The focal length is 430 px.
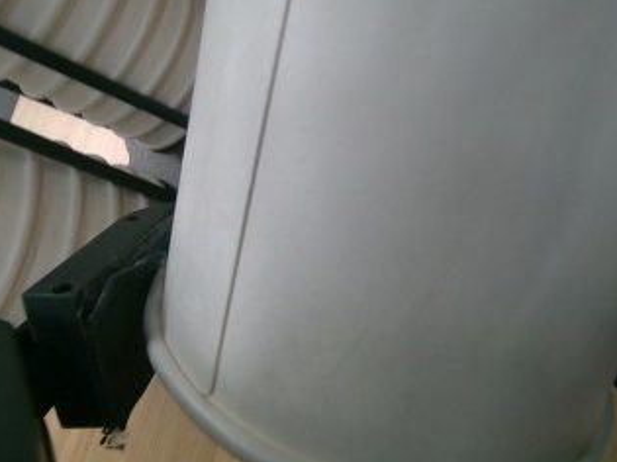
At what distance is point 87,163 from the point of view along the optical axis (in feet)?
0.563

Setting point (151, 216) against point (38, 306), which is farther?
point (151, 216)

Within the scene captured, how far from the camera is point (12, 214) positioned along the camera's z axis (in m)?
0.151

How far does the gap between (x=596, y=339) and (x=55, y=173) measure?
6.98 inches

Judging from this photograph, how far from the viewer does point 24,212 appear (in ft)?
0.502

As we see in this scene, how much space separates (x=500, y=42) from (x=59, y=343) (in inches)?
2.83

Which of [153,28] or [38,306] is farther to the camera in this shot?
[153,28]

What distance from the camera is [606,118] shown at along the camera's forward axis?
42 mm

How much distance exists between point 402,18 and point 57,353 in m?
0.067

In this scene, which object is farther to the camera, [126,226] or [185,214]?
[126,226]

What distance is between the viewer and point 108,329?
7.0 cm

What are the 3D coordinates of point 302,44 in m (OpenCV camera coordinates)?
(-0.001, -0.020, 0.046)

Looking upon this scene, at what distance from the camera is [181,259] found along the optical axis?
65 millimetres

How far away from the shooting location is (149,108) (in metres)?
0.191

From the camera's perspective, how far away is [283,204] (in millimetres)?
50

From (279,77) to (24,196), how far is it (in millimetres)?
142

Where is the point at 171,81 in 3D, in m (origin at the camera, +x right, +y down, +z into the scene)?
(-0.060, -0.066, 0.192)
